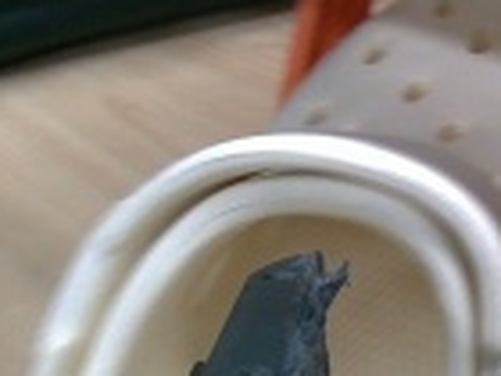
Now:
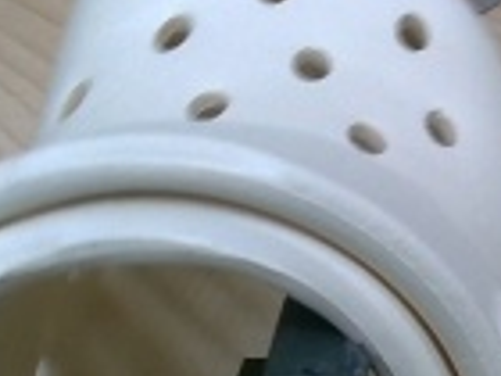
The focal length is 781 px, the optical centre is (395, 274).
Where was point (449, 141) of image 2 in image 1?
moved
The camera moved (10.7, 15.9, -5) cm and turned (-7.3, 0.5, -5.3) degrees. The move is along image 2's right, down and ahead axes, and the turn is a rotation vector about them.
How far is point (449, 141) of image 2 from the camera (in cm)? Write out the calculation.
In image 1: it moved, so can't triangulate
Depth: about 11.2 cm
